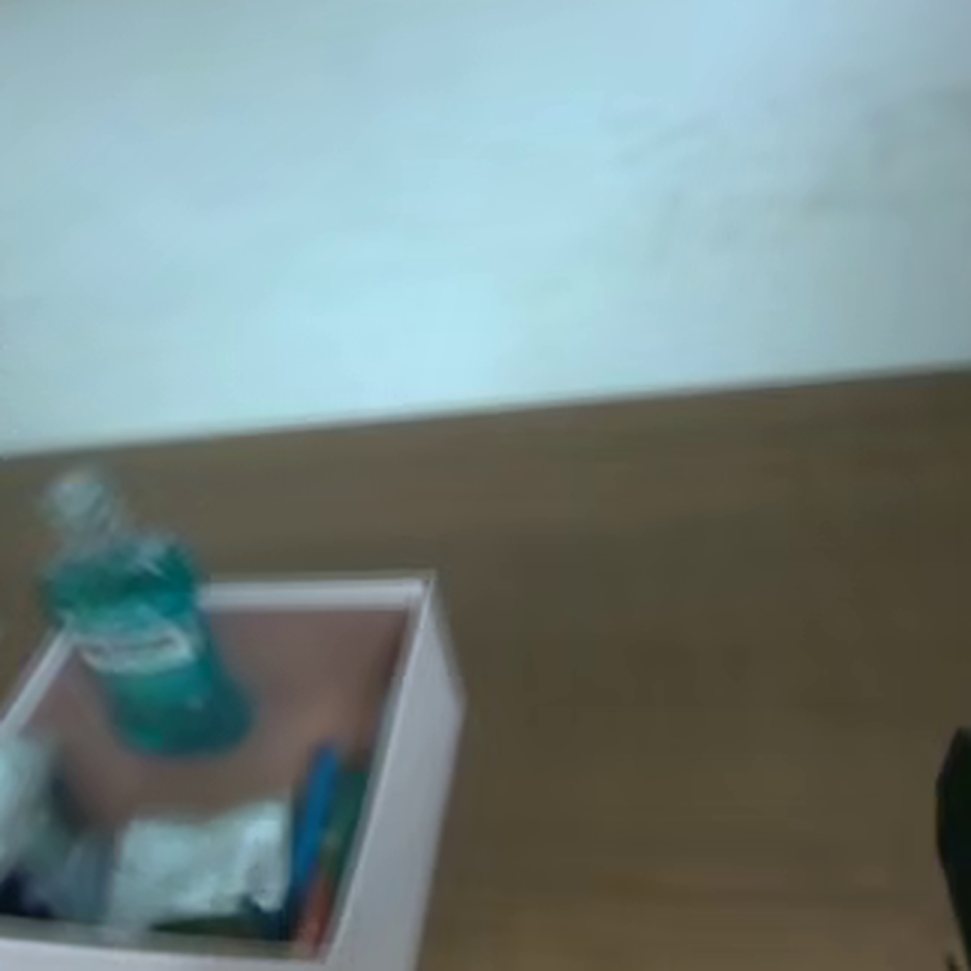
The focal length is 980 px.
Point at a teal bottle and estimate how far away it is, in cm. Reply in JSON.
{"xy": [118, 581], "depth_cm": 45.9}
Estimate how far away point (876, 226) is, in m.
0.638
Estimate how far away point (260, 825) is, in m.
0.442
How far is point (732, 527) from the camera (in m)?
0.592
